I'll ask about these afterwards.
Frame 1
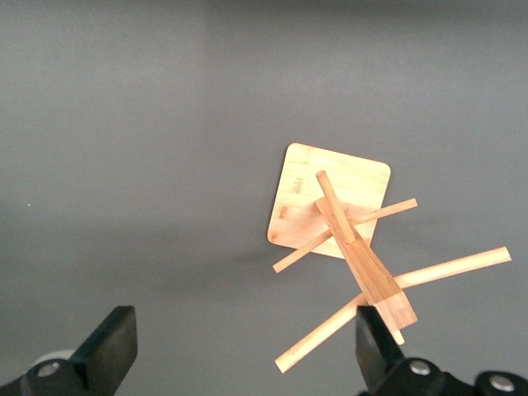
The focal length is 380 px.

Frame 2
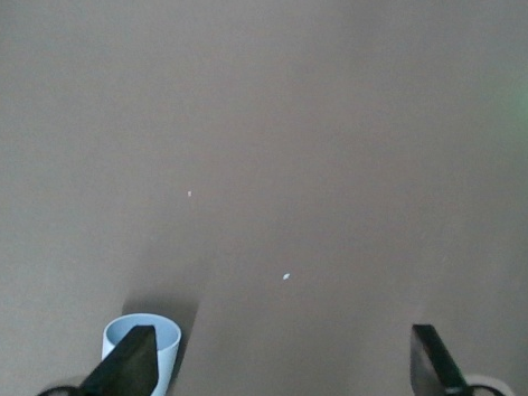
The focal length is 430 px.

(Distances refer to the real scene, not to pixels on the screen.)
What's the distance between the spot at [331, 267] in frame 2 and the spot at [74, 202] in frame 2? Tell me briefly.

Roughly 0.311 metres in a straight line.

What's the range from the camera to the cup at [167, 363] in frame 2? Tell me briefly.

Depth: 0.495 metres.

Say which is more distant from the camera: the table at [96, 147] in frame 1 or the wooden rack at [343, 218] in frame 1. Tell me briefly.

It's the table.

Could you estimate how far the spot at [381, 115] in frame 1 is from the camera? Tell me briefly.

0.563 metres.

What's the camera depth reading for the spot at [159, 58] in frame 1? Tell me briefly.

Around 0.549 metres.

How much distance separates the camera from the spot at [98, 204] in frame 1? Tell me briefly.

0.594 metres from the camera.

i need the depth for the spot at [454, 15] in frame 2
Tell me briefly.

I'd say 0.529 metres.

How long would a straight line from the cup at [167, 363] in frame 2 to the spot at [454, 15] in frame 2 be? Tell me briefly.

Around 0.548 metres, point to point.

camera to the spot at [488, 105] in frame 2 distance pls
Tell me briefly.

It's 0.558 metres away.

